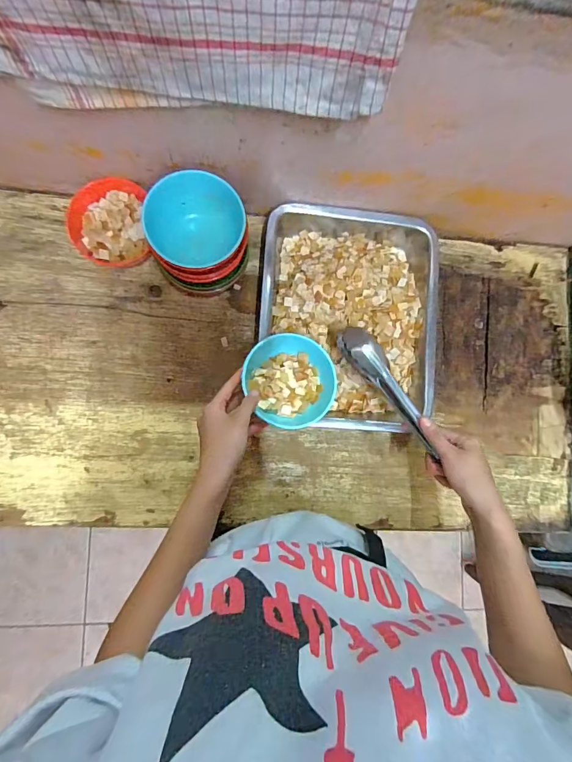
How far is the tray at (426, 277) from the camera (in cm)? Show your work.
Edges: (342, 206), (342, 430)
Real size: about 31.1 cm
Size in the image = 430 - 206 = 224 px
Focal length: about 400 px
Distance = focal length * real size / size in the image = 400 * 31.1 / 224 = 55.5 cm
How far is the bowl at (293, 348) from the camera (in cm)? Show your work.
Edges: (288, 333), (288, 430)
Real size: about 12.0 cm
Size in the image = 430 - 333 = 97 px
Distance = focal length * real size / size in the image = 400 * 12.0 / 97 = 49.5 cm
